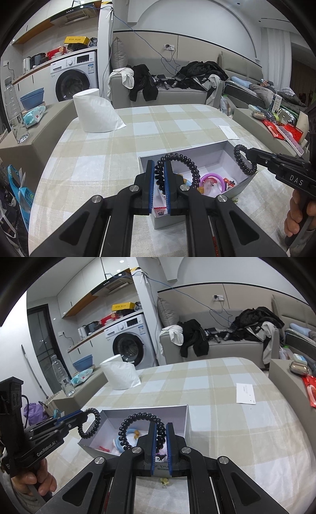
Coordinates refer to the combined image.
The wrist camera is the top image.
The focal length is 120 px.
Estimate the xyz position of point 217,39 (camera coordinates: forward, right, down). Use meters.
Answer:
(1.562, 1.118, -1.796)

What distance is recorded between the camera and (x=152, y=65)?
5.043ft

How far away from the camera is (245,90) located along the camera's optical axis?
1.466 m

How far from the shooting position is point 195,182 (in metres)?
0.124

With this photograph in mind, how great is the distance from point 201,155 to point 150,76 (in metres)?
1.327

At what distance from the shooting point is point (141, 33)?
4.348 feet

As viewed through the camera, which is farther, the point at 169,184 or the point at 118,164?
the point at 118,164

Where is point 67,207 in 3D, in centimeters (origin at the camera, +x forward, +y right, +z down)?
(14.2, -16.0, 12.8)

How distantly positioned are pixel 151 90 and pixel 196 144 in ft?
3.241

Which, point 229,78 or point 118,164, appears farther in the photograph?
point 229,78

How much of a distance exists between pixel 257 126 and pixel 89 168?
561 millimetres

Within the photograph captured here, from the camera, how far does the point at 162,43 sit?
1478 millimetres

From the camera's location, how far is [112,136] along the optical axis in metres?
0.334

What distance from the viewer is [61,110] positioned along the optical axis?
1.291 ft

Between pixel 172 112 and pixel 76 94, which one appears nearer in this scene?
pixel 76 94

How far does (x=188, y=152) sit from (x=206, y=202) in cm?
13.8

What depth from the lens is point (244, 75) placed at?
189.4 centimetres

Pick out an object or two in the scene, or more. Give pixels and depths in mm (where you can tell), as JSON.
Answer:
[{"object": "open grey box", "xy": [197, 152], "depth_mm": 213}, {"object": "toilet paper roll", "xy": [93, 110], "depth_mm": 318}, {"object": "water bottle", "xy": [14, 110]}, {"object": "black spiral hair tie", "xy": [184, 158]}]
